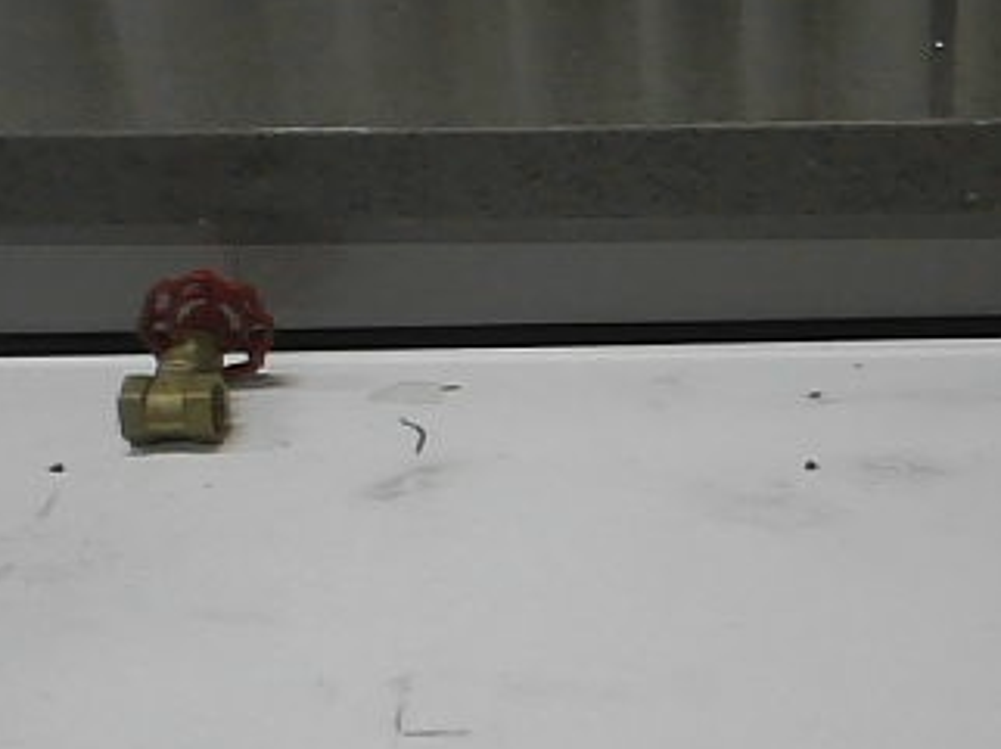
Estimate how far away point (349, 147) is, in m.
0.62
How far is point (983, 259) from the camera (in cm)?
65.6
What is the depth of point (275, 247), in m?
0.65
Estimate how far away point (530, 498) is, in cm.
53.3
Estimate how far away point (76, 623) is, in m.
0.46
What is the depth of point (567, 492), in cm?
53.6
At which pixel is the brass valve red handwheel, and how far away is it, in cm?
(209, 334), 60.2 cm
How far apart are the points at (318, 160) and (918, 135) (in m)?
0.24
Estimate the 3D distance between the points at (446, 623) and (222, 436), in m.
0.16
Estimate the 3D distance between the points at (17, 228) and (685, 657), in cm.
38.4
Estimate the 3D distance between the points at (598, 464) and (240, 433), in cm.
13.8
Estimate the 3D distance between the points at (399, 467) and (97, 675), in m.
0.15
